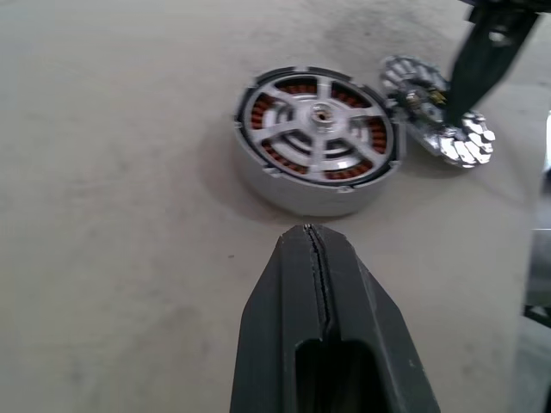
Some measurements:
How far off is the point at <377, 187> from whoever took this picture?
165 mm
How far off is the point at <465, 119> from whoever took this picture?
209 mm
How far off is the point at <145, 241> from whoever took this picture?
144 mm
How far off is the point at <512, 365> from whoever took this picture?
137 mm
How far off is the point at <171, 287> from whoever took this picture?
134 mm
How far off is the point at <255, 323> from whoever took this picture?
64 mm
